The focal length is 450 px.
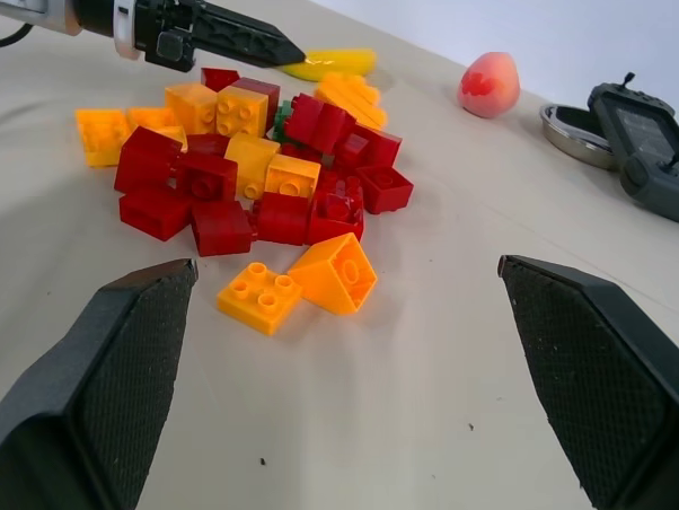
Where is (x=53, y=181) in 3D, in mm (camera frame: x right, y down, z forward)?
(-172, -45, 261)

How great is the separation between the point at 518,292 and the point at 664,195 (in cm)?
41.5

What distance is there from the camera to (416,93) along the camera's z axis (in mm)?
548

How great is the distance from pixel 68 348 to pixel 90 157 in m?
0.25

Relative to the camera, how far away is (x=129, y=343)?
6.8 cm

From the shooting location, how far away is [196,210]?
245mm

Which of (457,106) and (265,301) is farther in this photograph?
(457,106)

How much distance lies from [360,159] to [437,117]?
0.22 meters

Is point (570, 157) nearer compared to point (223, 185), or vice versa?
point (223, 185)

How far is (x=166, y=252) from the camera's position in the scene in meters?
0.24

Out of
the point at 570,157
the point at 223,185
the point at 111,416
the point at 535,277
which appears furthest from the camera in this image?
the point at 570,157

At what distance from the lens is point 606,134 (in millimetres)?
483

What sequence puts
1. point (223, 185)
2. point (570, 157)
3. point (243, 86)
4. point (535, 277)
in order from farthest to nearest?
point (570, 157), point (243, 86), point (223, 185), point (535, 277)

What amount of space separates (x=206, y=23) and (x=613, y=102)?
1.555 feet

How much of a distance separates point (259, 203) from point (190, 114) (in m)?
0.10

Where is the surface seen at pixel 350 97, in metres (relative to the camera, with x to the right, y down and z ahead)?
(0.009, -0.129, 0.362)

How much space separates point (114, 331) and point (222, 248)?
7.15 inches

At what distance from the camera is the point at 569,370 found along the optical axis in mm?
78

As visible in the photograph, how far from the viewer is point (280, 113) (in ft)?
1.07

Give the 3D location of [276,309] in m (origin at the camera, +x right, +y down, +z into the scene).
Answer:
(-0.030, 0.026, 0.216)

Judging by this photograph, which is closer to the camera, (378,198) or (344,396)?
(344,396)

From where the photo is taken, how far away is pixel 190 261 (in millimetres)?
98

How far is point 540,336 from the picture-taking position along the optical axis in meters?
0.09
